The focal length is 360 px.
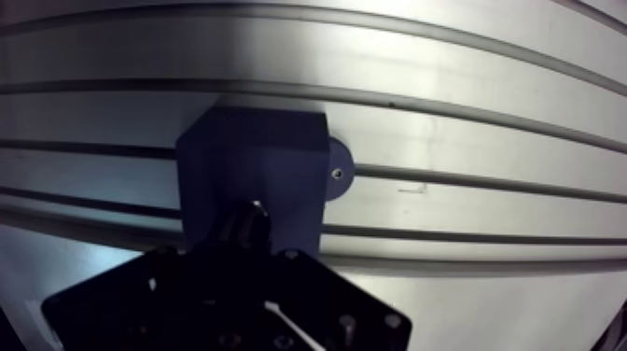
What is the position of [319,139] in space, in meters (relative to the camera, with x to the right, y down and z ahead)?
(0.005, -0.023, 0.180)

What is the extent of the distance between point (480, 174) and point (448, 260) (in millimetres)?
81

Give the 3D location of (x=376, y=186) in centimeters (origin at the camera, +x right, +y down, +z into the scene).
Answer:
(4.7, 0.1, 24.8)

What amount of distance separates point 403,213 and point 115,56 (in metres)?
0.235

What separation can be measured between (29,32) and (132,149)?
0.133 m

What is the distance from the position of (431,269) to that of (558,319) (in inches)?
7.71

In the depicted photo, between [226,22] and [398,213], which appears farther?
[398,213]

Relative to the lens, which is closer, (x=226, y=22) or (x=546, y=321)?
(x=226, y=22)

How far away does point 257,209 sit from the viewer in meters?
0.170

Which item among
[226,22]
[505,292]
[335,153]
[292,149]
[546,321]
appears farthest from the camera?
[546,321]

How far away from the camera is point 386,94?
0.734 ft

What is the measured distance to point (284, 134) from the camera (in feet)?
0.601

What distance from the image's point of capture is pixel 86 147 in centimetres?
23.9

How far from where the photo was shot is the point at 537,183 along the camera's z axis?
9.67 inches

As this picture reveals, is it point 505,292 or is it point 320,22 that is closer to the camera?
point 320,22

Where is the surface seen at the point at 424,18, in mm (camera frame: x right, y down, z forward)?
(71, -103, 196)

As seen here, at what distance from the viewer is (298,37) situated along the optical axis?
0.205 m

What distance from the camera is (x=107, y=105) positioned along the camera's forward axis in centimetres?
22.2

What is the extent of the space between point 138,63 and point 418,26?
184 mm

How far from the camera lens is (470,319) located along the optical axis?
297 mm

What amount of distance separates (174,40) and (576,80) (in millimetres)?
289

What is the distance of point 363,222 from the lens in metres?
0.261

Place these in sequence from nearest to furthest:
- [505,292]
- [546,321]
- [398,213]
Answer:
[398,213] < [505,292] < [546,321]
